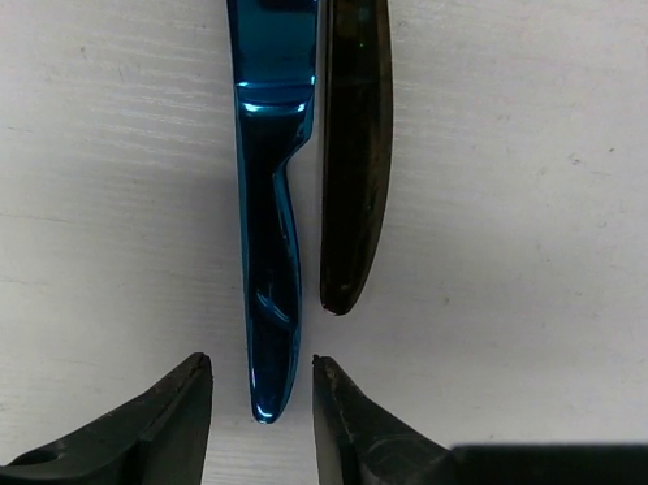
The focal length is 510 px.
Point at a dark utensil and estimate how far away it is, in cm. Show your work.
Position in the image: (355, 161)
Edges: (324, 152), (391, 155)
Span in pixels = √((391 - 324)² + (155 - 152)²) = 67 px
True span ≈ 1.7 cm
Depth = focal length · true span / span in pixels = 510 · 1.7 / 67 = 12.9 cm
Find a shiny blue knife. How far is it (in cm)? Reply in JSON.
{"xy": [270, 252], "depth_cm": 14.6}
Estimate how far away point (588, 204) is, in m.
0.139
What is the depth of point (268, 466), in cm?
20.4
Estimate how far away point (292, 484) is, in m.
0.211
